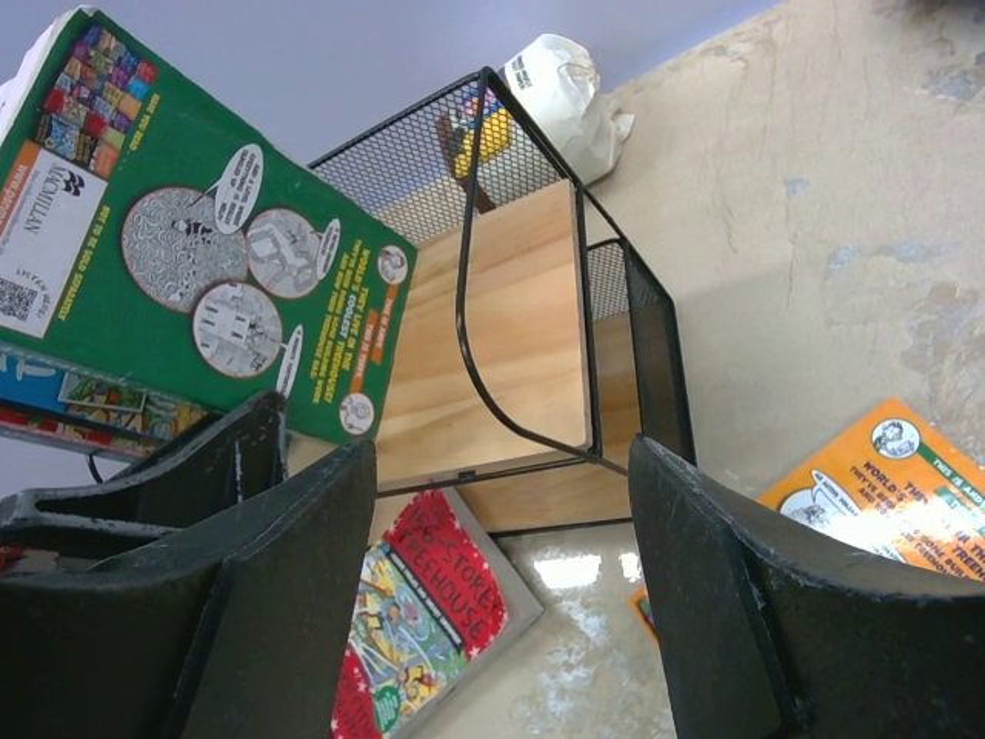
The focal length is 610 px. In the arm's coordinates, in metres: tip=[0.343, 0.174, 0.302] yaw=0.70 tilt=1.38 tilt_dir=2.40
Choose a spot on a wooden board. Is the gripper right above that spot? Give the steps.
Wooden board: pixel (439, 431)
Where the gripper would land: (770, 585)
Error right in the picture ≈ -0.114 m
Error up in the picture ≈ 0.066 m
Picture right, in the arm's axes = (cos(yaw), sin(yaw)) = (cos(0.70), sin(0.70)) = (0.765, 0.644)
Picture up, in the arm's axes = (-sin(yaw), cos(yaw)) = (-0.644, 0.765)
Move = error right · picture right + error up · picture up = -0.114 · (0.765, 0.644) + 0.066 · (-0.644, 0.765) = (-0.130, -0.023) m
Goal = tip + move = (0.343, 0.174) + (-0.130, -0.023) = (0.213, 0.151) m
Length of the move = √((-0.130)² + (-0.023)²) = 0.132 m
Lined up (within 0.02 m)? 0.132 ≥ 0.02, so no
